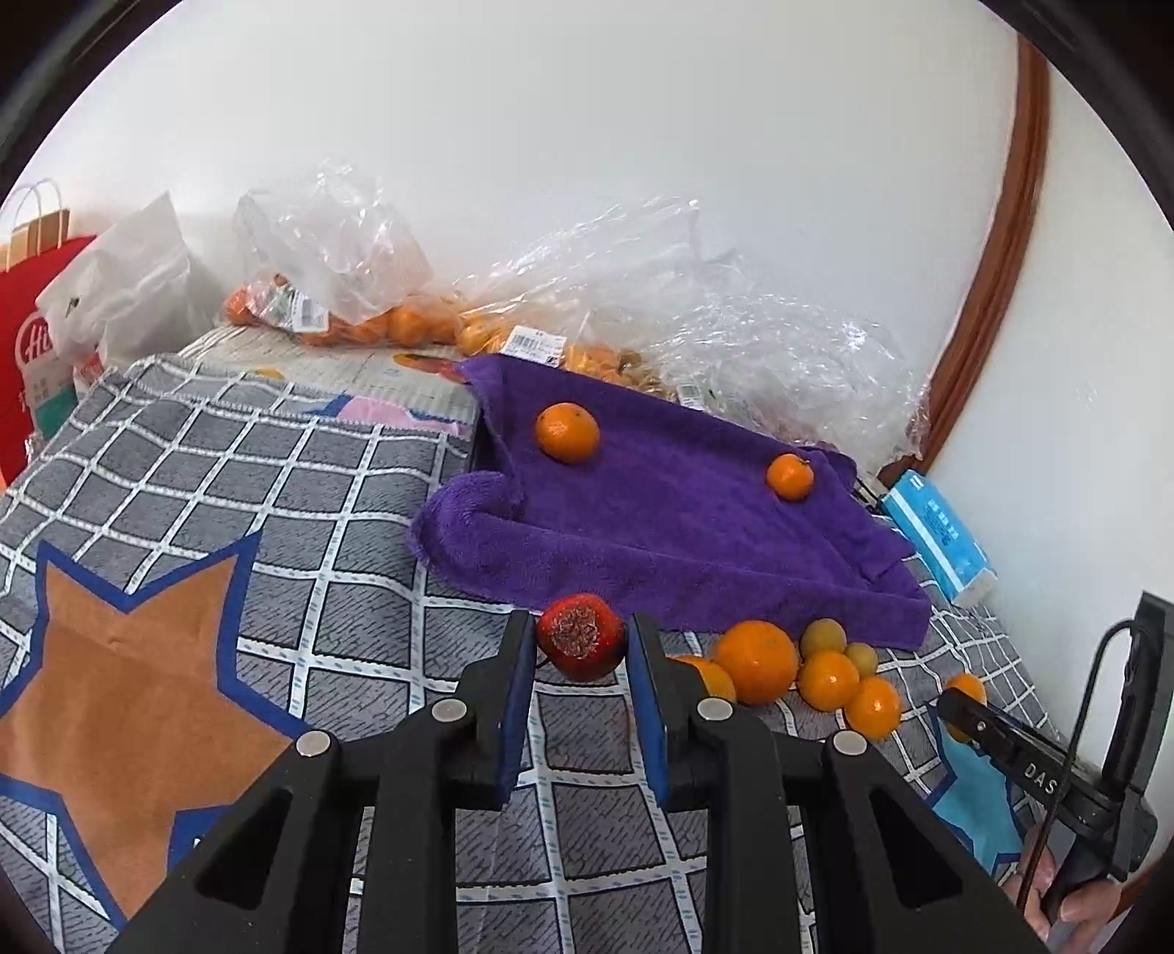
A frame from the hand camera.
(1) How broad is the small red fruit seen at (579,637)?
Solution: roughly 23 mm
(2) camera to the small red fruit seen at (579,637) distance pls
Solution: 109 mm.
